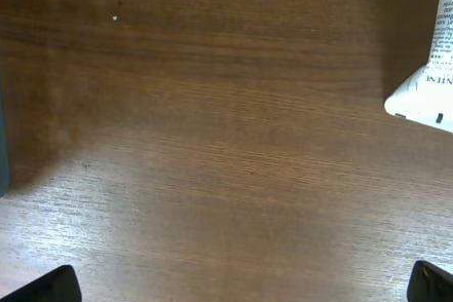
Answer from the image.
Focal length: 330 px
(1) Does reaching the white tube mean moving the hand left or right?
Solution: Right
(2) Still short of the white tube after the jaws advance 30 cm straight ahead? True or false?
Solution: False
(3) Up or down, and how much, to bring the fingers in line with the white tube in the wrist camera picture? No need to be exact.
Solution: Up: 2 cm
